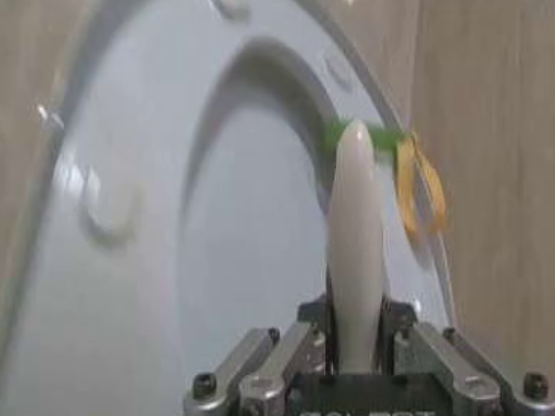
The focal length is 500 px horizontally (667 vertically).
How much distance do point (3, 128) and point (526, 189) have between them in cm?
74.2

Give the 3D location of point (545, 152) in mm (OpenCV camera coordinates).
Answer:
(434, -67, 751)

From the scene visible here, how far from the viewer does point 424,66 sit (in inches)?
40.73

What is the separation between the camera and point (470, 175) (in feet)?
2.851

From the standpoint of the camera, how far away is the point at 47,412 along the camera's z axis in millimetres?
281

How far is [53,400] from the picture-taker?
0.283 m

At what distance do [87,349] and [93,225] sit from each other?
2.10 inches

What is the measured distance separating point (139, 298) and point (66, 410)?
57mm

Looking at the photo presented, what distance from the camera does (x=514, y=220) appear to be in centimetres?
77.3

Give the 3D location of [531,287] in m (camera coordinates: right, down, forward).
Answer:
(0.391, 0.093, 0.725)

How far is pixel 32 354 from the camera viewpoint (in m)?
0.281

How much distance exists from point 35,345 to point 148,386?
0.062 metres

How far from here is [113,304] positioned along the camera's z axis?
0.995 ft

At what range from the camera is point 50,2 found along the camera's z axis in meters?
0.658

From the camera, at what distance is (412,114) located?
3.323ft

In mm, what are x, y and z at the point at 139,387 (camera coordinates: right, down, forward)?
(-79, 77, 303)

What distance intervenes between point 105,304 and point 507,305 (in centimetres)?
65.2
